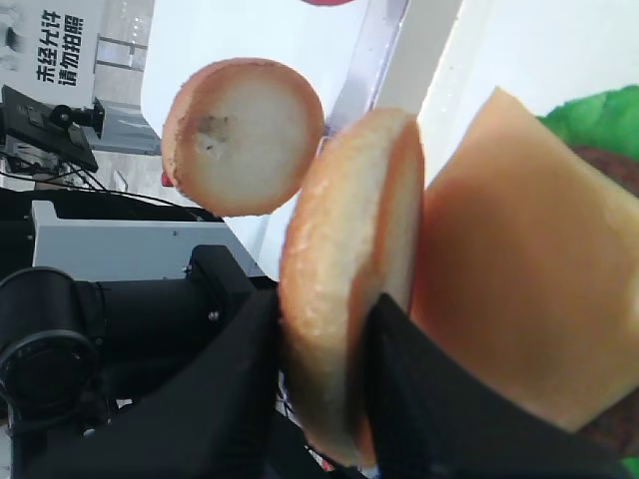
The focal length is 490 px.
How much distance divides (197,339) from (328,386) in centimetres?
32.6

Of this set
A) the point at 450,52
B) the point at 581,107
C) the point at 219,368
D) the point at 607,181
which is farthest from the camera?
the point at 450,52

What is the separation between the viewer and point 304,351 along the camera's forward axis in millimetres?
98

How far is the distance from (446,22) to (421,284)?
14.4 cm

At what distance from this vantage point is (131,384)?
1.294ft

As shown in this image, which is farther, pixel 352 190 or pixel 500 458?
pixel 352 190

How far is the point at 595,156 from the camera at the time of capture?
0.473 ft

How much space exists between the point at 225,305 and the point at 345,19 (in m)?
0.235

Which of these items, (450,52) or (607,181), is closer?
(607,181)

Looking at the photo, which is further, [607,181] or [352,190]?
[607,181]

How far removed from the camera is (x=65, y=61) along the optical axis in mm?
2282

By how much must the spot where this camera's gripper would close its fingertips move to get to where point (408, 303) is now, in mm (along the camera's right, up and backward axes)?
(25, 2, -18)

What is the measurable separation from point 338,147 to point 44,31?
258.3 cm

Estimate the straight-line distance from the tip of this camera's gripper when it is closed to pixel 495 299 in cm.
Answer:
5.2

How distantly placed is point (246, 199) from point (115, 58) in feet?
8.604

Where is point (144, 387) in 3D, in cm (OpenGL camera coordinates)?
(-14.6, -13.4, -40.3)

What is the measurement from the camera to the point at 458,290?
0.479 feet

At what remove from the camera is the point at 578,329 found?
12.7cm

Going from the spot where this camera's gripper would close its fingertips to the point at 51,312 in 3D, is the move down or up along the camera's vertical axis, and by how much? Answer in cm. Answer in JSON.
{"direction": "down", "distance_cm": 3.8}

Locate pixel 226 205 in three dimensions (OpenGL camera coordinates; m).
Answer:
(-0.056, 0.011, -0.282)

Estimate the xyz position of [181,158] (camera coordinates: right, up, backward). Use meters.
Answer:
(-0.074, 0.035, -0.257)

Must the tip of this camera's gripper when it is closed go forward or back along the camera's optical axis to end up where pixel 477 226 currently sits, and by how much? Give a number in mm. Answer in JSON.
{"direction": "forward", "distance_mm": 22}

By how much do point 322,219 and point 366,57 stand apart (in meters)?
0.182

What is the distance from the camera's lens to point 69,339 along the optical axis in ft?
1.110

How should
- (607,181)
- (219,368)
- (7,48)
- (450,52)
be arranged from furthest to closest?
(7,48)
(450,52)
(607,181)
(219,368)

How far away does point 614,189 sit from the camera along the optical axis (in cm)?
12.3

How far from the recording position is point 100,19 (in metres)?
2.284
